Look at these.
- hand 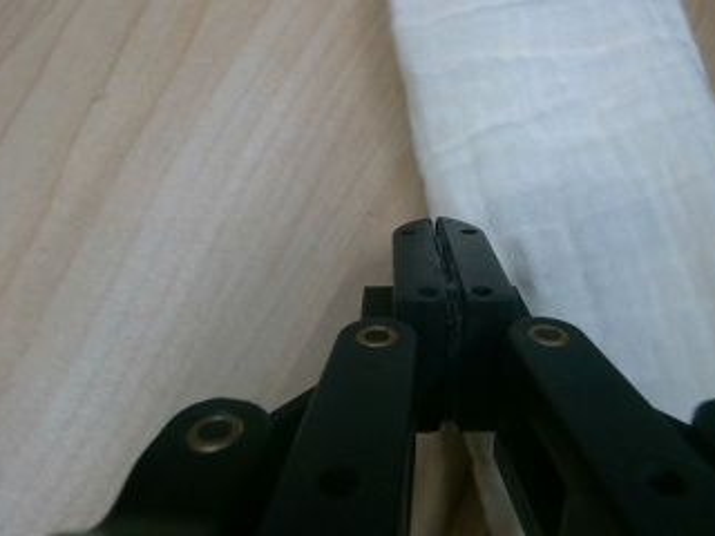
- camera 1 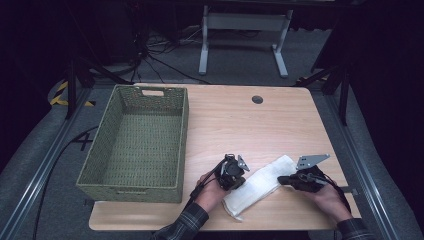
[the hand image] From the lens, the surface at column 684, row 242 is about 9.7 cm away.
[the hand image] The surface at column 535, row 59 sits 11.4 cm from the camera.
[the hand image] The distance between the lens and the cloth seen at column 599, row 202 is 10.0 cm.
